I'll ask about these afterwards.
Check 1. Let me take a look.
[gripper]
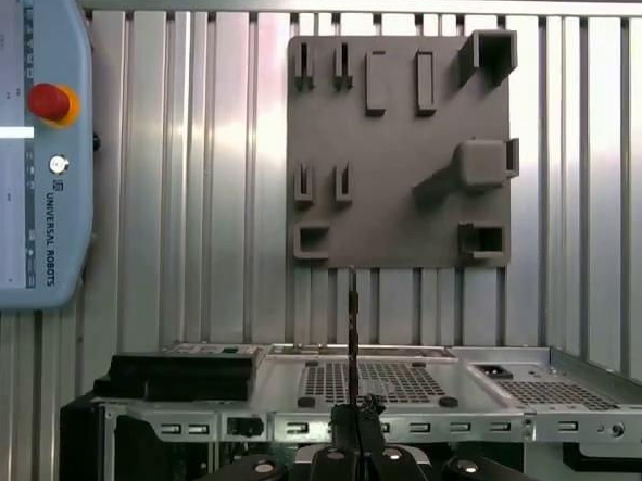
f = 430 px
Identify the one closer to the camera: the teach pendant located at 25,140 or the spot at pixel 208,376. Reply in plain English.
The spot at pixel 208,376 is the nearer one.
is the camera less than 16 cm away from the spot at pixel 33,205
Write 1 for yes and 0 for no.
0
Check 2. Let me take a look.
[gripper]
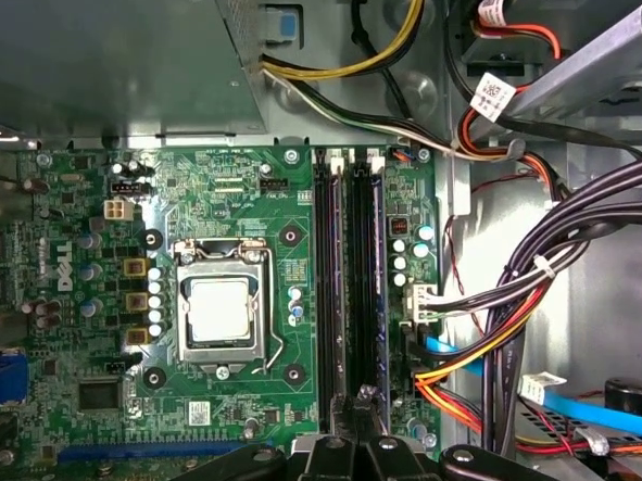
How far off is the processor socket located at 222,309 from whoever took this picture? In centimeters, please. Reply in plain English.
Looks like 22.8 cm.
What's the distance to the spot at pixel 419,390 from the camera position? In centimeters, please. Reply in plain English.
Looks like 20.8 cm.
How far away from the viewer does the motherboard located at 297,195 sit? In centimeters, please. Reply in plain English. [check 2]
23.6 cm or so.
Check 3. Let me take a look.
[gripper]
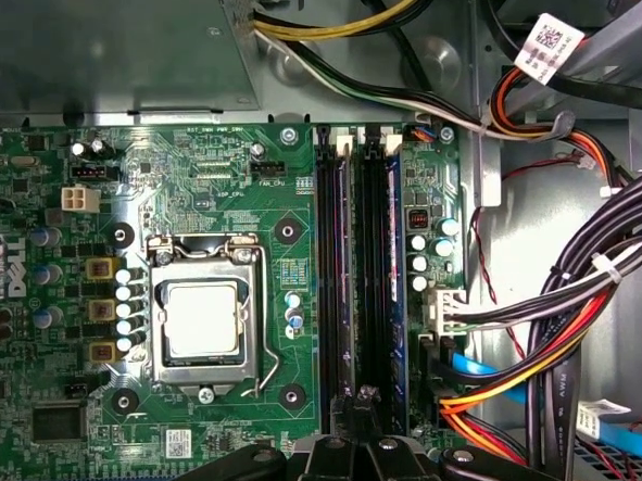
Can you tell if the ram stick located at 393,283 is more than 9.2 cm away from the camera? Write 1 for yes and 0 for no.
1
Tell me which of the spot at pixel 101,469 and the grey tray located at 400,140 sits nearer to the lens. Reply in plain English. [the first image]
Pretty sure it's the spot at pixel 101,469.
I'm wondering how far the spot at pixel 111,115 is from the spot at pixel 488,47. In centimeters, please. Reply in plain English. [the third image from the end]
It's about 35.1 cm.
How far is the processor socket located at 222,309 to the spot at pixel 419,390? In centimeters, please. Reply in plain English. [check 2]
Best guess: 10.9 cm.
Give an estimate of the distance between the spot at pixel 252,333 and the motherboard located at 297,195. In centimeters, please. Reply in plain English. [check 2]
It's about 7.8 cm.
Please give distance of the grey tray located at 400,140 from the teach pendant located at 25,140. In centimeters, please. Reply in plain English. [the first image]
Looks like 32.9 cm.
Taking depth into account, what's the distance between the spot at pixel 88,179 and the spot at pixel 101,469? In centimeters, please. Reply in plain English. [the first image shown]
Looks like 23.4 cm.
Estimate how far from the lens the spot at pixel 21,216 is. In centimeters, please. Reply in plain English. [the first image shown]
Close to 37.1 cm.
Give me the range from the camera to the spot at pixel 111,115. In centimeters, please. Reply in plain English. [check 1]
That's 40.7 cm.
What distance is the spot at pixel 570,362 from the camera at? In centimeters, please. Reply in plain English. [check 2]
I'd estimate 25.7 cm.
